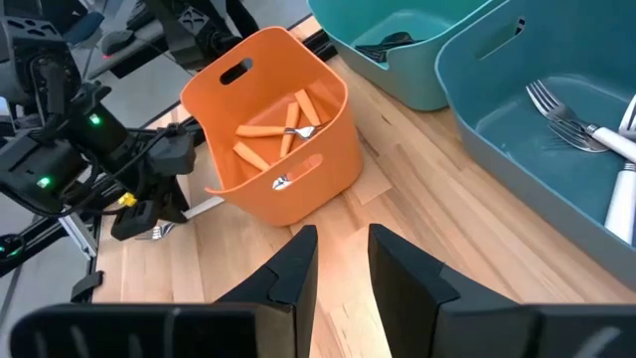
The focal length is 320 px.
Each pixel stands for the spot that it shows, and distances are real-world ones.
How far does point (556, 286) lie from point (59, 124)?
0.483m

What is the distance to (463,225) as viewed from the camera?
0.323 m

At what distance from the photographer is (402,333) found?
76 millimetres

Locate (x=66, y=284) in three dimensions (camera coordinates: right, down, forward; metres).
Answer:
(-0.420, 0.176, 0.532)

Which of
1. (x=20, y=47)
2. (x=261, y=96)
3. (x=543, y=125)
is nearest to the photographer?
(x=20, y=47)

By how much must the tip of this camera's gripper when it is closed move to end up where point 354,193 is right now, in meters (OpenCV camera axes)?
(0.037, -0.002, 0.290)

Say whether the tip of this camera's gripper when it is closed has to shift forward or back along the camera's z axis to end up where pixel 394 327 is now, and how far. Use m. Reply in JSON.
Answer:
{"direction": "back", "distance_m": 0.028}

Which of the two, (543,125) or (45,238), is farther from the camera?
(45,238)

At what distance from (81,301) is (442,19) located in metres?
0.722

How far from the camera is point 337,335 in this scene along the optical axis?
0.314 m

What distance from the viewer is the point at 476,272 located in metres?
0.294

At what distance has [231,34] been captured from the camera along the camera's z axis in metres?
0.519

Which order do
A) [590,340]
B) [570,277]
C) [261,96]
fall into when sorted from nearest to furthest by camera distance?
1. [590,340]
2. [570,277]
3. [261,96]

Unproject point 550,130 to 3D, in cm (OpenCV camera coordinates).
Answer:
(24.8, -5.2, 33.6)

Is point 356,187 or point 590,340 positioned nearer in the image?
point 590,340

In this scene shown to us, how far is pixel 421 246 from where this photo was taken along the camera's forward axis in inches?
12.94

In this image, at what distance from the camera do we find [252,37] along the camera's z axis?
479mm

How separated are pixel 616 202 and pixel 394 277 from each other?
30.4cm

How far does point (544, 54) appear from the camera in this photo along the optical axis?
0.339 meters

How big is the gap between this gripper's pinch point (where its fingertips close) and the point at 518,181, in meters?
0.241

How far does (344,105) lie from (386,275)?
0.809 ft

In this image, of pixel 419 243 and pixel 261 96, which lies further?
pixel 261 96

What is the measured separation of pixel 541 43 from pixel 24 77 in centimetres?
51.3

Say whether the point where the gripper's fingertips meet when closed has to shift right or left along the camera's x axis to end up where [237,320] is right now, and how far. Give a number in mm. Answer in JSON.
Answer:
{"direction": "left", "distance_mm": 19}

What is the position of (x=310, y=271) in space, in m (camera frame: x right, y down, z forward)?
(-0.001, 0.021, 0.073)

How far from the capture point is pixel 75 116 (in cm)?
33.0

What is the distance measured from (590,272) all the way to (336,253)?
22.7cm
